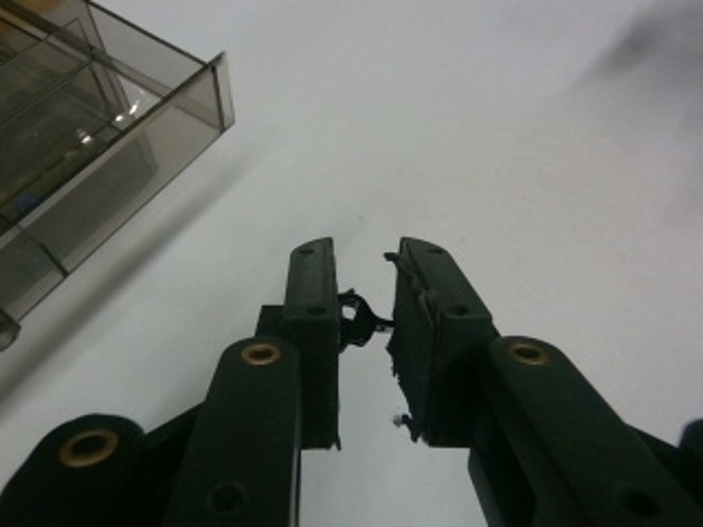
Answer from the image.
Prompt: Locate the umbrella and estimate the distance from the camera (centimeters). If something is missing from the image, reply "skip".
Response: skip

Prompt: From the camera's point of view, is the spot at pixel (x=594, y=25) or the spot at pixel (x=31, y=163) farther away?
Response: the spot at pixel (x=594, y=25)

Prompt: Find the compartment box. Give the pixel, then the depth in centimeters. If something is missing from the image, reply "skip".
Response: (x=18, y=165), 17cm

